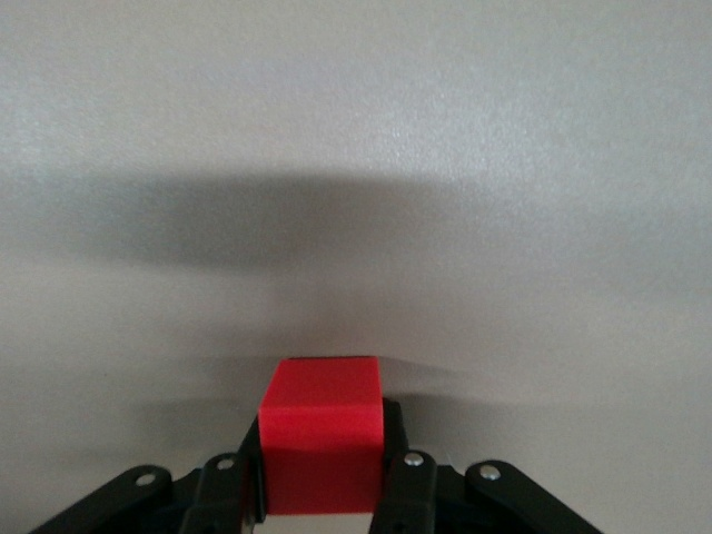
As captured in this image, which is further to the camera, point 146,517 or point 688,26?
point 688,26

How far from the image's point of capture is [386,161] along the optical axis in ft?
0.453

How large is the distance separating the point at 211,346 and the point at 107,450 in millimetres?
61

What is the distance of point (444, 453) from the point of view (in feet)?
0.518

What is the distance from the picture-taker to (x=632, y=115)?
13.3cm

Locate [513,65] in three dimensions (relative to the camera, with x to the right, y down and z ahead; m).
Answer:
(0.047, -0.063, 0.131)

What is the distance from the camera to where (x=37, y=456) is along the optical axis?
164mm

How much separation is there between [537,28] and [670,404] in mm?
135

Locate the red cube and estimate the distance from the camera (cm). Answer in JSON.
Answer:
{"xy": [322, 446], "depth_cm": 12.2}

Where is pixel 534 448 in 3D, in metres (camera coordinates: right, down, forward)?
(0.064, 0.066, 0.156)

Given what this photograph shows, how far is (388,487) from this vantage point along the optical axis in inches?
4.03

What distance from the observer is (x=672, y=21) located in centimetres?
12.7

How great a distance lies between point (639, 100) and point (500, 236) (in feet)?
0.192

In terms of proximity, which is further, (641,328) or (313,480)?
(641,328)

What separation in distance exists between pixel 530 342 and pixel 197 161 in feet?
0.418

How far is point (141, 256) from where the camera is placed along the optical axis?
14.7 centimetres

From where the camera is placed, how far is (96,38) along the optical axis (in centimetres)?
13.3

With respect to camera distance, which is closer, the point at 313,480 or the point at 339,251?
the point at 313,480
